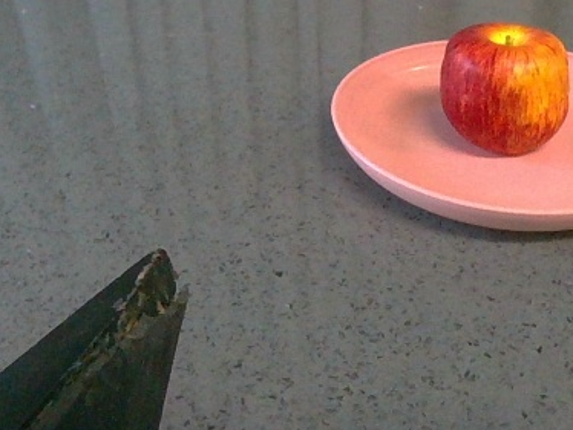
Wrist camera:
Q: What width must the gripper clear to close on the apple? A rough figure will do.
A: I'd estimate 7cm.
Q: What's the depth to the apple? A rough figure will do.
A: Roughly 30cm.
